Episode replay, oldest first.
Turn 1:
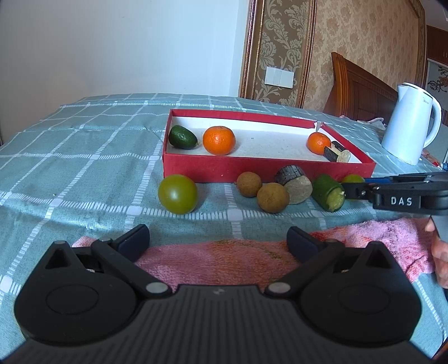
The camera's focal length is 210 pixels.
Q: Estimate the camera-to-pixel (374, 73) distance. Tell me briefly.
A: 121.1 centimeters from the camera.
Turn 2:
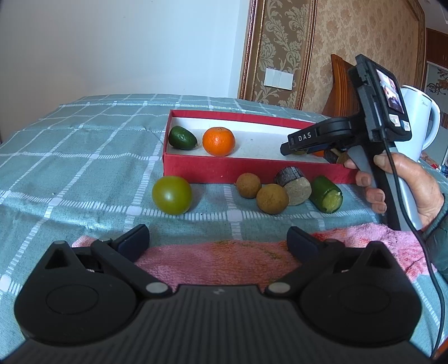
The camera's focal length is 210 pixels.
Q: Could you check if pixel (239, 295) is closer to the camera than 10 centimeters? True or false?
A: true
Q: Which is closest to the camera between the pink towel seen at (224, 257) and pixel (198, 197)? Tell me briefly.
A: Looks like the pink towel seen at (224, 257).
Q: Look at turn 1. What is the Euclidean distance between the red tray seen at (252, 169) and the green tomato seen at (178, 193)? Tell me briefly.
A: Roughly 9.2 centimeters.
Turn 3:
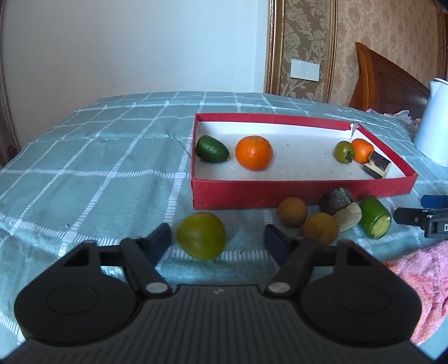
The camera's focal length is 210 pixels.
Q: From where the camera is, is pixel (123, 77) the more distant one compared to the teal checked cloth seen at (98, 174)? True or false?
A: true
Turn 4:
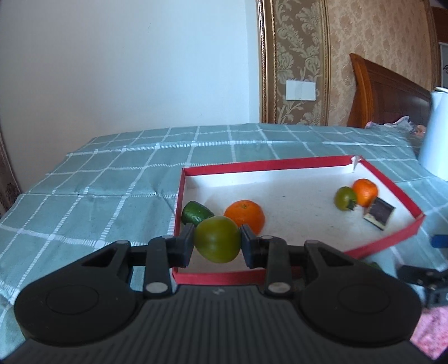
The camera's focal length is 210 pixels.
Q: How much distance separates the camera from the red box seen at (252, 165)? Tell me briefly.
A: Its depth is about 31.9 centimeters.
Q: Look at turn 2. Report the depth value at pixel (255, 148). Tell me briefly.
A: It's 32.7 centimeters away.
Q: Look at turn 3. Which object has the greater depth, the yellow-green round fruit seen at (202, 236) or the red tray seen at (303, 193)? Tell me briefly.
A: My answer is the red tray.
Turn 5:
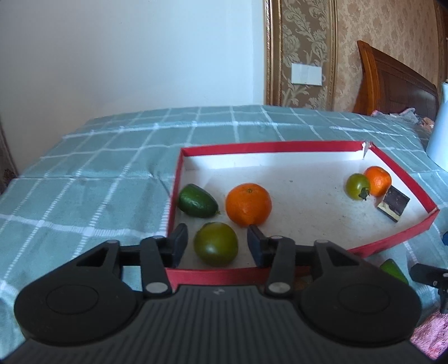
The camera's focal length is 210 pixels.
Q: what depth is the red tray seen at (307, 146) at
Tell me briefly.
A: It's 29.5 centimeters away.
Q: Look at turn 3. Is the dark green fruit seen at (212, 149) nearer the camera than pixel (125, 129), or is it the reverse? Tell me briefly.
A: Closer: the dark green fruit seen at (212, 149)
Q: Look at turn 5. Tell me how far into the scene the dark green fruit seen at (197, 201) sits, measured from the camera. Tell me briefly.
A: Roughly 19.9 centimeters from the viewpoint.
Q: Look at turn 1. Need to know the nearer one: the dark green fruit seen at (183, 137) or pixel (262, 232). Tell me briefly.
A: Looks like pixel (262, 232).
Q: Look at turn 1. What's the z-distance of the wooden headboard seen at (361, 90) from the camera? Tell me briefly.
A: Roughly 110.9 centimeters.
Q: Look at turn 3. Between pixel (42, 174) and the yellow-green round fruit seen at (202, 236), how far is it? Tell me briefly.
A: Just about 27.0 centimeters.
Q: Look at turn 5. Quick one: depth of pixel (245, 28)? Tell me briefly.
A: Roughly 69.9 centimeters.
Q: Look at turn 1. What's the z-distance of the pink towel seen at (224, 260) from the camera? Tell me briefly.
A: That's 12.3 centimeters.
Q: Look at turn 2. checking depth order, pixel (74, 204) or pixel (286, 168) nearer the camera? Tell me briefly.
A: pixel (74, 204)
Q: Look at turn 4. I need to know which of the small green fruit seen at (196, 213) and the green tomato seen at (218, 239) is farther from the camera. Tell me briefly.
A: My answer is the small green fruit.
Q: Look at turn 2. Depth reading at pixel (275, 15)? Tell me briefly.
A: I'd say 74.2 centimeters.
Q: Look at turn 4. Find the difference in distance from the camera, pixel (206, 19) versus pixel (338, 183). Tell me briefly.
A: Looks like 36.2 centimeters.
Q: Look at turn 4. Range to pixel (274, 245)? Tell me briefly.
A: Approximately 9.3 centimeters.
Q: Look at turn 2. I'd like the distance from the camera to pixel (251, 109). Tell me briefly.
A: Estimated at 60.1 centimeters.
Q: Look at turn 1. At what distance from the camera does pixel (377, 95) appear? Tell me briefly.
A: Approximately 122.2 centimeters.
